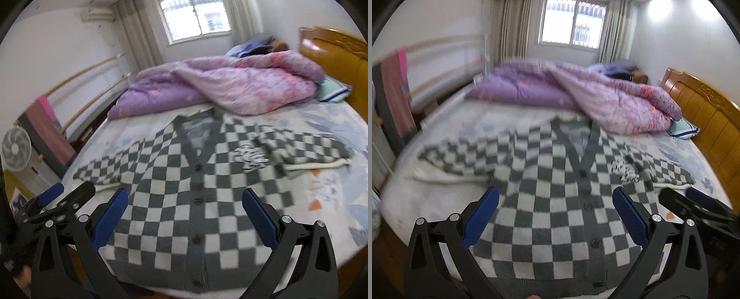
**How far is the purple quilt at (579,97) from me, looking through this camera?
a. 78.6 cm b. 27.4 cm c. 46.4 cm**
a

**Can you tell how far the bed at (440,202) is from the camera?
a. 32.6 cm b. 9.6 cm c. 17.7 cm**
a

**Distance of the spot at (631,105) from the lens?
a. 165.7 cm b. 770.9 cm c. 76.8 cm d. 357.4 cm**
c

